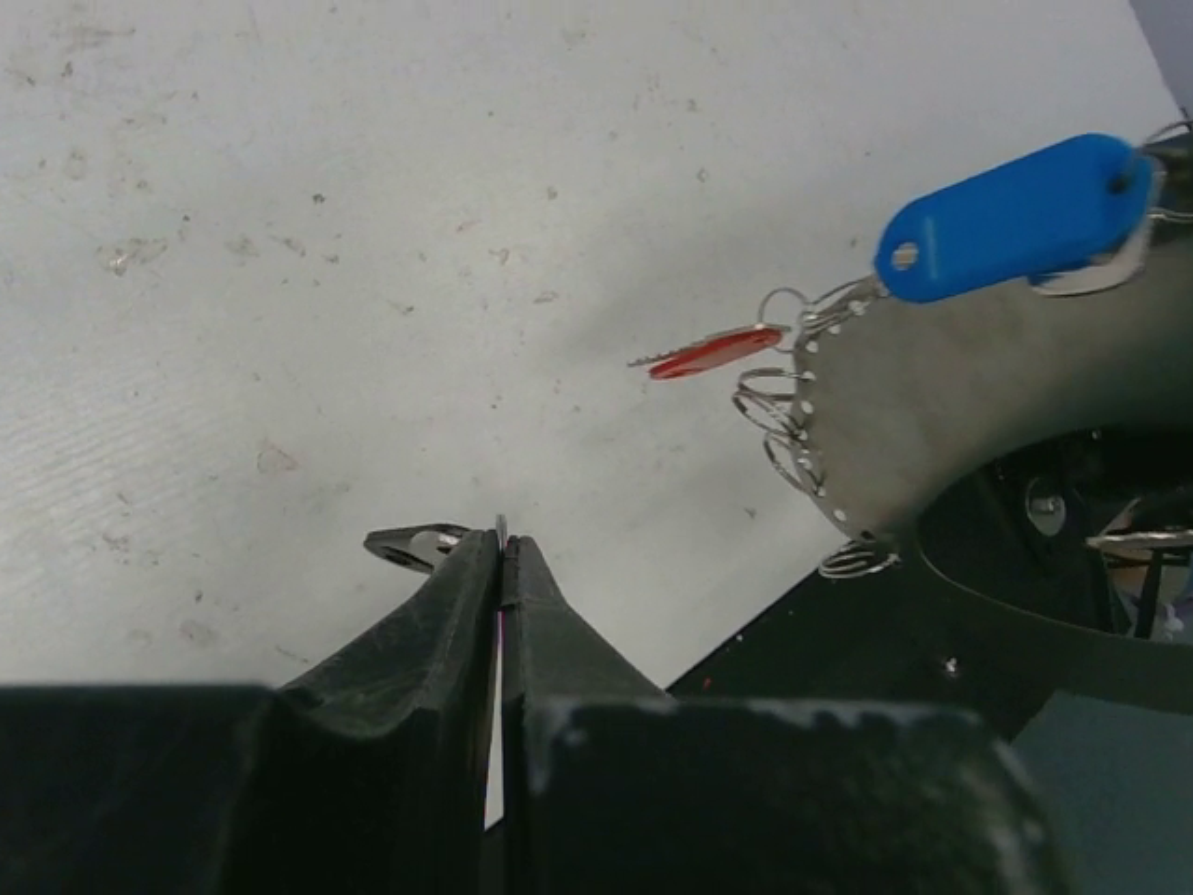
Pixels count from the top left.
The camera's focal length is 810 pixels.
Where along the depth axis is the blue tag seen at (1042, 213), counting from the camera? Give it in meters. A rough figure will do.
0.13 m
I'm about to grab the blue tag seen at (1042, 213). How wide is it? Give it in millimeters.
20 mm
